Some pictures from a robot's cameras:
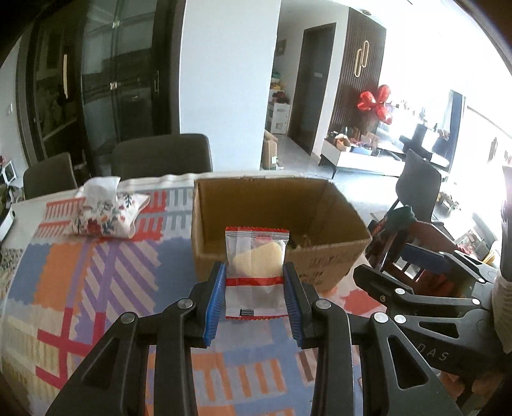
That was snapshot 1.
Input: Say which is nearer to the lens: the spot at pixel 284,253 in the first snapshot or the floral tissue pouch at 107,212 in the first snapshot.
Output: the spot at pixel 284,253 in the first snapshot
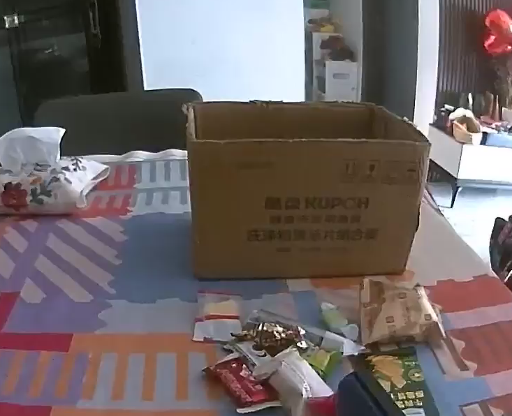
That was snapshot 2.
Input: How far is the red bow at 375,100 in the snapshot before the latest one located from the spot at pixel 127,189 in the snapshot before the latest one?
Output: Close to 276.9 cm.
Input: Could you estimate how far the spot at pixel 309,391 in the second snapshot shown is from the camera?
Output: Looks like 28.1 cm.
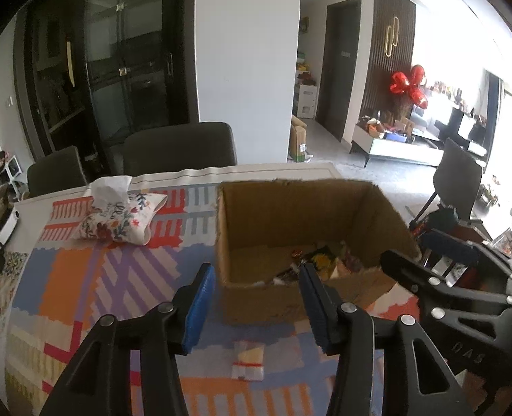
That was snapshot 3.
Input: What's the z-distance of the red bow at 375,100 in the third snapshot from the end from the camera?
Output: Its depth is about 184.3 cm.
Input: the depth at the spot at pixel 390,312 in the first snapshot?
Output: The spot at pixel 390,312 in the first snapshot sits about 8.5 cm away.
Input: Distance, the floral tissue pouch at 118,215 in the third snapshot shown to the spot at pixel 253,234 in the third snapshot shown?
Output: roughly 26.9 cm
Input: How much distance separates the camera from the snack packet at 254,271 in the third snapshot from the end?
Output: The snack packet at 254,271 in the third snapshot from the end sits about 11.9 cm away.
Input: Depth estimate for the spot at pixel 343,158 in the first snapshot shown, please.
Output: 205.2 cm.
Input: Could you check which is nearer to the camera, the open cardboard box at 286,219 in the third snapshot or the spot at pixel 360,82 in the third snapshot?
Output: The open cardboard box at 286,219 in the third snapshot is nearer the lens.
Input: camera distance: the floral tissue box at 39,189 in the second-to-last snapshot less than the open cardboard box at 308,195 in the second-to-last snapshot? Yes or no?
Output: No
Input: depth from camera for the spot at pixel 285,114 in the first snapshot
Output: That's 315.7 cm.
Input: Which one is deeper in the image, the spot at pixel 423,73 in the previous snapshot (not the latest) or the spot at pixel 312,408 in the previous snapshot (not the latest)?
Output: The spot at pixel 423,73 in the previous snapshot (not the latest), it's more distant.
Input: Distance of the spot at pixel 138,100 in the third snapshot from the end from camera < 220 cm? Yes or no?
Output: Yes
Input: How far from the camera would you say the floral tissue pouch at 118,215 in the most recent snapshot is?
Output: The depth is 35.0 cm.
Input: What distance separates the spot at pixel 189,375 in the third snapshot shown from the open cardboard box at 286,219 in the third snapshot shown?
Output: About 27.5 cm.
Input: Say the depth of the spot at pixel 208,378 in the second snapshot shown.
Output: About 31.3 cm from the camera.
